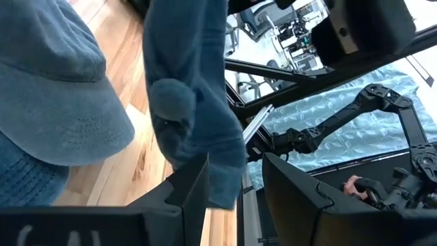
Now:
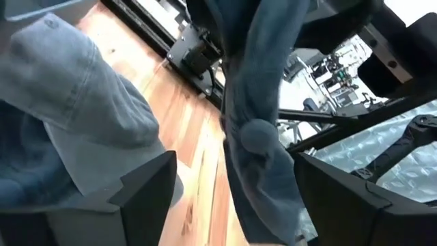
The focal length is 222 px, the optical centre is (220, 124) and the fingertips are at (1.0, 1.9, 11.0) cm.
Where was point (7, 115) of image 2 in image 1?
out of view
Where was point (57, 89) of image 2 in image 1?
out of view
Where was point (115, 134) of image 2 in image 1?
[45, 60]
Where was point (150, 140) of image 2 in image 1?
[94, 75]
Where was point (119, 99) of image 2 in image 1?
[48, 18]
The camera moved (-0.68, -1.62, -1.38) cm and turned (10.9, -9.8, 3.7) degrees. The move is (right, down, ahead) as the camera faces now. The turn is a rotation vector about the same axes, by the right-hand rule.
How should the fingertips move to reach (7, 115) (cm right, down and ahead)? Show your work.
Same point in image 1: out of view, so can't triangulate
Depth ≈ 18.6 cm
Right of the camera ≈ -18.1 cm
Down from the camera ≈ -0.8 cm
From the fingertips = (right, down, depth) - fingertips = (-18.1, -0.8, 18.6) - (1.0, 1.9, 11.0) = (-19.1, -2.7, 7.6) cm
Between the fingers? no
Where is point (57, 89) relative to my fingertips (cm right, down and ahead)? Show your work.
Same point in image 1: out of view, so can't triangulate
Depth ≈ 17.5 cm
Right of the camera ≈ -13.1 cm
Down from the camera ≈ -2.8 cm
From the fingertips = (right, down, depth) - fingertips = (-13.1, -2.8, 17.5) - (1.0, 1.9, 11.0) = (-14.1, -4.7, 6.5) cm
Between the fingers? no
